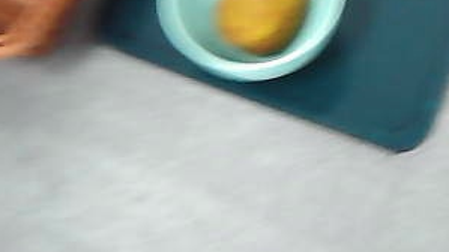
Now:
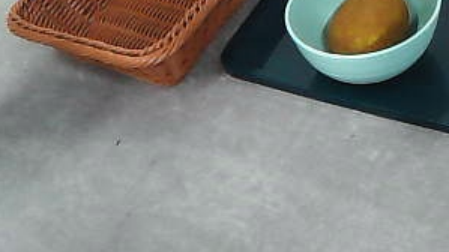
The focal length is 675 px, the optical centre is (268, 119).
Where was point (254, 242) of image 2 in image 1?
out of view
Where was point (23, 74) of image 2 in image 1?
out of view
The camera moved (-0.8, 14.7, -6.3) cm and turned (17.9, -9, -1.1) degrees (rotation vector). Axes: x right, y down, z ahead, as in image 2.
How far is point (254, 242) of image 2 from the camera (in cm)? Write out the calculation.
Same point in image 1: out of view, so can't triangulate
Depth by eye ≈ 47.4 cm
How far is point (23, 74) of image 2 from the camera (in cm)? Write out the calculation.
Same point in image 1: out of view, so can't triangulate
Depth by eye ≈ 65.8 cm
